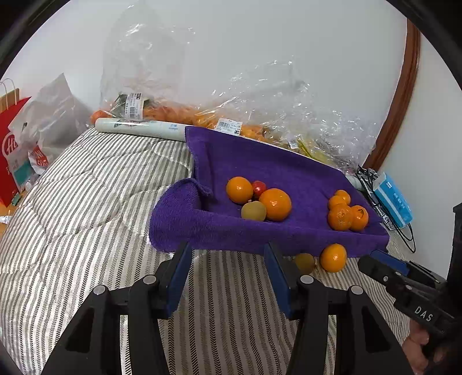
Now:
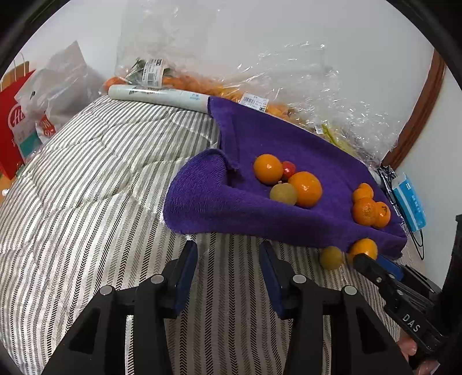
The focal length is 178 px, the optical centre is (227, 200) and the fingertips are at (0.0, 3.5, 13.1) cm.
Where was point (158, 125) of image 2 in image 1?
[141, 156]
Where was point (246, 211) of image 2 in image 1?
[218, 230]
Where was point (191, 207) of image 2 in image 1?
[170, 230]
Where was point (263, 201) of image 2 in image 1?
[232, 220]
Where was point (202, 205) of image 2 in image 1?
[179, 227]
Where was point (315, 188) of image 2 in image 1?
[284, 203]
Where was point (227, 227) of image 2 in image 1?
[203, 244]
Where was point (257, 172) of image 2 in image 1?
[229, 193]
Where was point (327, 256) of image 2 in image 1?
[299, 262]
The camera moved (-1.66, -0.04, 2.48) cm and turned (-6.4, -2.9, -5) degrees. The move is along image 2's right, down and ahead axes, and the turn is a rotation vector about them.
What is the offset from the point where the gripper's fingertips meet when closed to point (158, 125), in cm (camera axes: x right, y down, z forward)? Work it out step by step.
Same point in image 1: (141, 156)
Lens distortion: too large to triangulate
Depth by eye ≈ 22.2 cm
Right of the camera ≈ -9.9 cm
Down from the camera ≈ -10.6 cm
From the fingertips = (right, down, depth) - fingertips = (-9.9, -10.6, 22.2) - (0.0, 3.5, 13.1) = (-9.9, -14.1, 9.1) cm
Between the fingers? no
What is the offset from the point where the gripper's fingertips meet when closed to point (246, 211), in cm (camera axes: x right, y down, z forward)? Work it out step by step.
Same point in image 1: (218, 230)
Lens distortion: small
With the camera's turn undone = (218, 230) rotated by (6.4, 2.9, 5) degrees = (225, 209)
Shift in x = 225 - 246 = -21 px
Pixels from centre = 225 - 227 = -2 px
Depth = (focal length · move right - pixels from centre · move ahead) / shift = (178 · (-1.66) - (-2) · 2.48) / (-21) = (-295.48 - (-4.96)) / (-21) = -290.52 / (-21) = 13.8 cm
Right of the camera = (x - centre x) · depth / focal length = (246 - 227) · 13.8 / 178 = 1.5 cm
Down from the camera = (y - centre y) · depth / focal length = (211 - 200) · 13.8 / 178 = 0.9 cm
From the fingertips = (right, down, depth) - fingertips = (1.5, 0.9, 13.8) - (0.0, 3.5, 13.1) = (1.5, -2.6, 0.7) cm
Between the fingers? no
